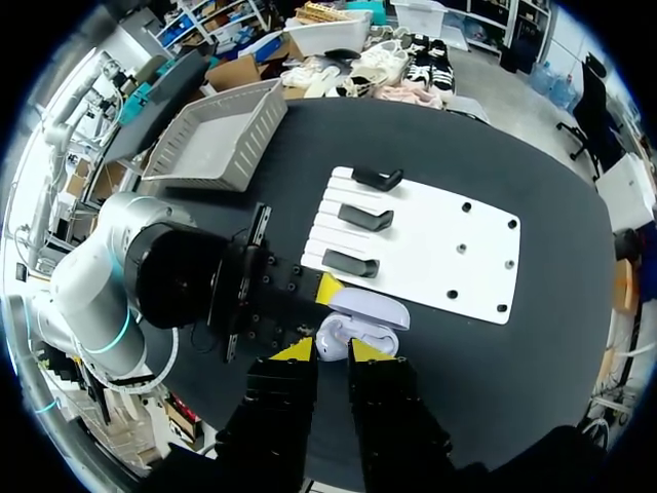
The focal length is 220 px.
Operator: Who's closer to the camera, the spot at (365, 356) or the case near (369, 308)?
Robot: the spot at (365, 356)
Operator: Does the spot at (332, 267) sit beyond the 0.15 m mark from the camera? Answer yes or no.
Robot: yes
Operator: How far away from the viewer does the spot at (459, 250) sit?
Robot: about 0.245 m
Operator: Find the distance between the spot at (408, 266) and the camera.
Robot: about 0.258 m
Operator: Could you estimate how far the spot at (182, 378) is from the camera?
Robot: about 0.306 m
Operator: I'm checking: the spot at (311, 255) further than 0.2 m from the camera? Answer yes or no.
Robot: yes
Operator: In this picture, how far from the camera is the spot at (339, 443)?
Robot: about 0.232 m
